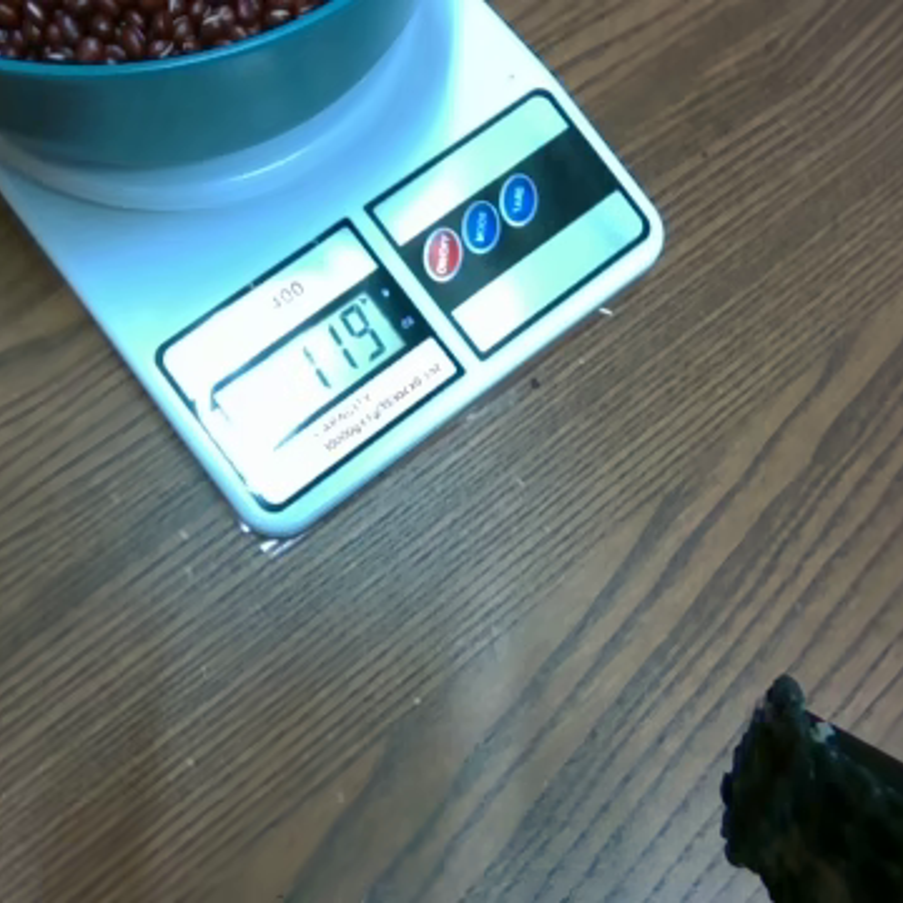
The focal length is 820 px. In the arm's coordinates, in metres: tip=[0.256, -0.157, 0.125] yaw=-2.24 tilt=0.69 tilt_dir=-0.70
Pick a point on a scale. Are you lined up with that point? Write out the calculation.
Scale: pixel (322, 277)
Spot straight below the gripper: (349, 690)
Offset right in the picture ≈ -0.009 m
Offset up in the picture ≈ 0.113 m
Picture right, in the arm's axes = (cos(yaw), sin(yaw)) = (cos(-2.24), sin(-2.24)) = (-0.620, -0.784)
Picture up, in the arm's axes = (-sin(yaw), cos(yaw)) = (0.784, -0.620)
Move = offset right × picture right + offset up × picture up = -0.009 × (-0.620, -0.784) + 0.113 × (0.784, -0.620) = (0.094, -0.063) m
Target = tip + move = (0.256, -0.157) + (0.094, -0.063) = (0.350, -0.220) m
Length of the move = √(0.094² + (-0.063)²) = 0.113 m
Lined up (within 0.02 m)? 0.113 ≥ 0.02, so no
